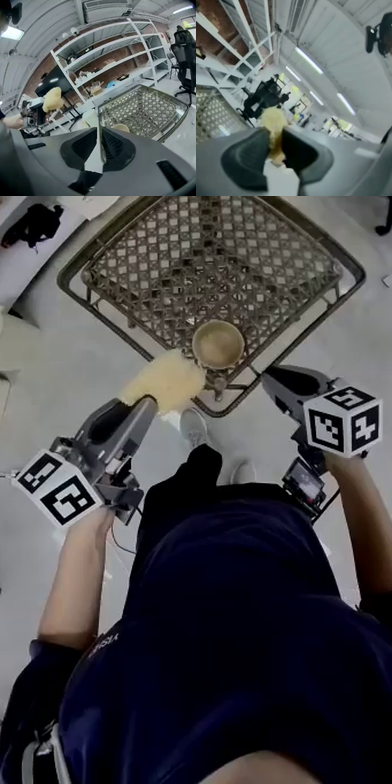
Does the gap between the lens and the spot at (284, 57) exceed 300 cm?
yes
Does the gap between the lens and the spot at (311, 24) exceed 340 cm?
no
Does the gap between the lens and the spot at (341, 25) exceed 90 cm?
yes
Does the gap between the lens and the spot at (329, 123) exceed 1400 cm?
no
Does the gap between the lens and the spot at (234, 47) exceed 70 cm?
yes
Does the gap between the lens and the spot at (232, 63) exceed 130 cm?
yes
